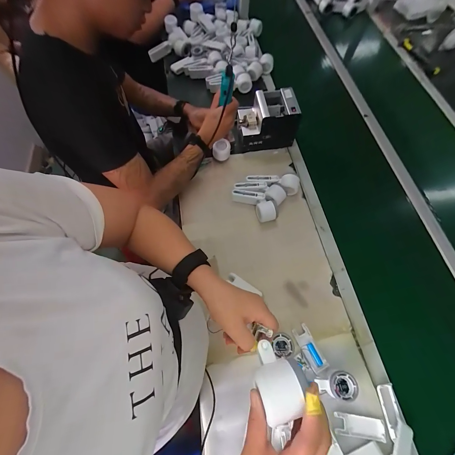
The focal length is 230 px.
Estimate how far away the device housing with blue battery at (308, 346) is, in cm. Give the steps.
Edges: (293, 329), (318, 374)
Actual span ≈ 12.7 cm
Span in the image = √((318 - 293)² + (374 - 329)²) = 51 px
Depth = focal length × actual span / span in the image = 230 × 12.7 / 51 = 57.3 cm
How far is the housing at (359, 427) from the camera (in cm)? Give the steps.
Edges: (334, 425), (386, 434)
Actual span ≈ 11.5 cm
Span in the image = √((386 - 334)² + (434 - 425)²) = 53 px
Depth = focal length × actual span / span in the image = 230 × 11.5 / 53 = 49.9 cm
